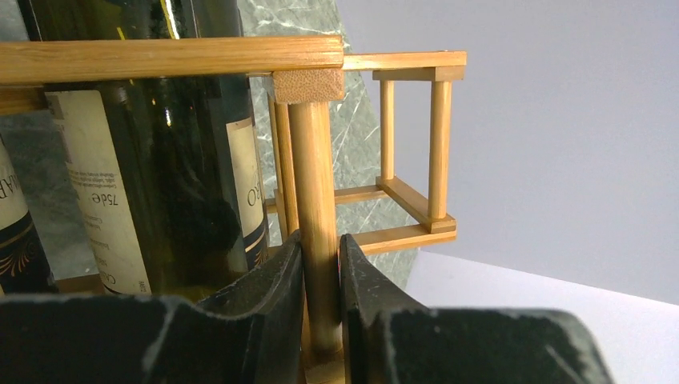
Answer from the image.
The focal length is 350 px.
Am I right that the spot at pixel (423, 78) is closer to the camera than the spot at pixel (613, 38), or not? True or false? True
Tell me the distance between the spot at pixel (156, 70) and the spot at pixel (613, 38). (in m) ~0.526 m
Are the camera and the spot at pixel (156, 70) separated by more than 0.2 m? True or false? False
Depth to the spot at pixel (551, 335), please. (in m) ~0.032 m
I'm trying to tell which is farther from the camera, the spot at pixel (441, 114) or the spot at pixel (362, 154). The spot at pixel (362, 154)
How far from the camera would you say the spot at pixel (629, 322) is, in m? ~0.768 m
